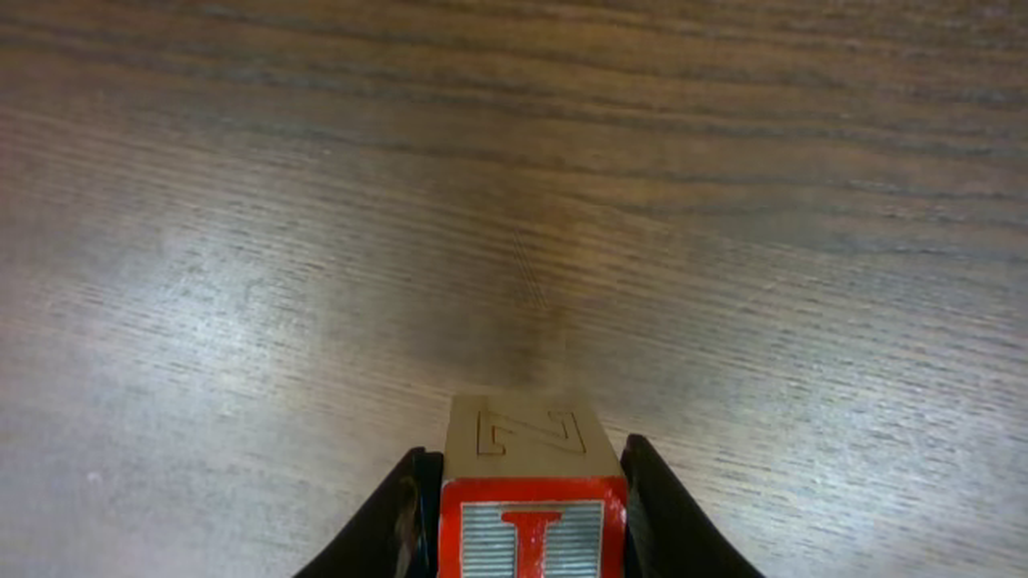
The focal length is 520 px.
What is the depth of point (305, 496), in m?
0.160
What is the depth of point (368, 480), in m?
0.153
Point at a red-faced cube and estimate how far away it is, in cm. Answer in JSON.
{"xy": [534, 476], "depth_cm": 7.8}
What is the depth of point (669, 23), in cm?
9.3
